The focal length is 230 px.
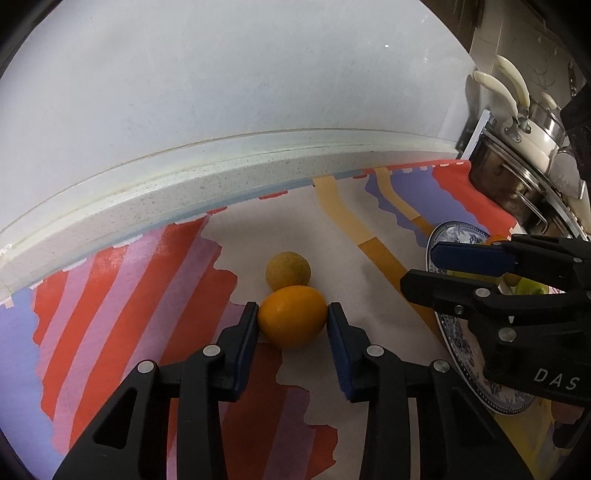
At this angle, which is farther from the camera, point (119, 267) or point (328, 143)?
point (328, 143)

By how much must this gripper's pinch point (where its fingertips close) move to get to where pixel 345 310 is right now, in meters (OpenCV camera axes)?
(0.034, 0.003, 0.009)

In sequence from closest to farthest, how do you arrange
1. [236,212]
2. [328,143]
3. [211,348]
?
1. [211,348]
2. [236,212]
3. [328,143]

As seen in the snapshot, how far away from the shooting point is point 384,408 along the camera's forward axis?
5.0cm

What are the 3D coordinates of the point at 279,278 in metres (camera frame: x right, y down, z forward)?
(-0.007, 0.016, 0.126)

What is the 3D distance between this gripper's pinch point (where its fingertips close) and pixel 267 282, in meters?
0.02

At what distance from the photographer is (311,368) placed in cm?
11.3

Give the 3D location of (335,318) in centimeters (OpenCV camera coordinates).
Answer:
(2.0, 3.1, 10.2)

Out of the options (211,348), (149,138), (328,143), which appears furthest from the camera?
(328,143)

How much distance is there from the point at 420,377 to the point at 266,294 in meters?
0.10

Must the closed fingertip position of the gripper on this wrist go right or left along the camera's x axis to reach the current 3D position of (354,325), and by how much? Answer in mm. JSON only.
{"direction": "right", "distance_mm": 39}

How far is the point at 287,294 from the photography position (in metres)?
0.11

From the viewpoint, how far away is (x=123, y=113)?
0.288 feet

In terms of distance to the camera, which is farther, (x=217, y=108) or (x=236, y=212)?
(x=236, y=212)

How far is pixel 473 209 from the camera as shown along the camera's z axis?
0.28m

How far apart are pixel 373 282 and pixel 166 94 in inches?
7.41

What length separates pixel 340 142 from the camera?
0.20 m

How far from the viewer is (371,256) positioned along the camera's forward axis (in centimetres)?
17.3

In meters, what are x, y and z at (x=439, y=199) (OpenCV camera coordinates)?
(0.201, -0.070, 0.261)

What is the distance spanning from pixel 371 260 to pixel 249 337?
0.12 m

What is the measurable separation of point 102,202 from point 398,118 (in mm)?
305

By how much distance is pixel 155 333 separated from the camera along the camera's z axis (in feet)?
0.35

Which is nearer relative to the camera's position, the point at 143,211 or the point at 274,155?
the point at 143,211

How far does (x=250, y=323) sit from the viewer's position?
99 millimetres

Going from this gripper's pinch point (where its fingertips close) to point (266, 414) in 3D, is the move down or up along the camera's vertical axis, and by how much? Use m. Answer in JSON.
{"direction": "down", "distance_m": 0.048}

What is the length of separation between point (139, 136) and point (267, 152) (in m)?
0.10

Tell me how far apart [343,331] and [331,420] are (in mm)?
54
